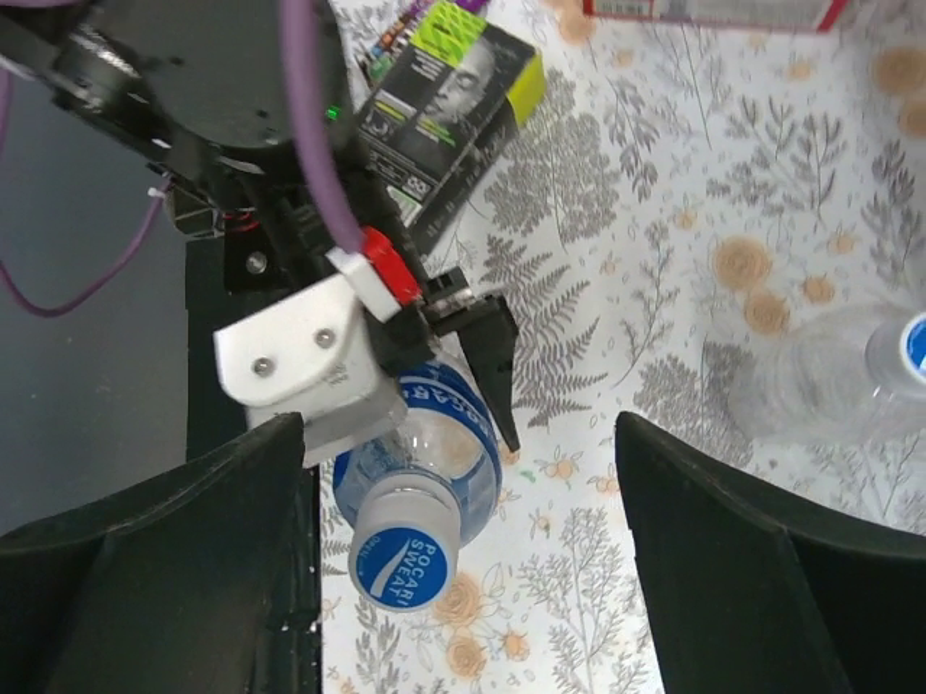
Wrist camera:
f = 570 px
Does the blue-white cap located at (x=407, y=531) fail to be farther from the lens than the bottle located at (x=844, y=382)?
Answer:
yes
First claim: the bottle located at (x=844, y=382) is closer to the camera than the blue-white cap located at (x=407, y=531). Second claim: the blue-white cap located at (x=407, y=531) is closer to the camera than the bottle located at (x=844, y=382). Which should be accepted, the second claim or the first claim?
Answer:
the second claim
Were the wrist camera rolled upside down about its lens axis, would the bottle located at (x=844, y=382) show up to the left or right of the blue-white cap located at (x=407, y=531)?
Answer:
left
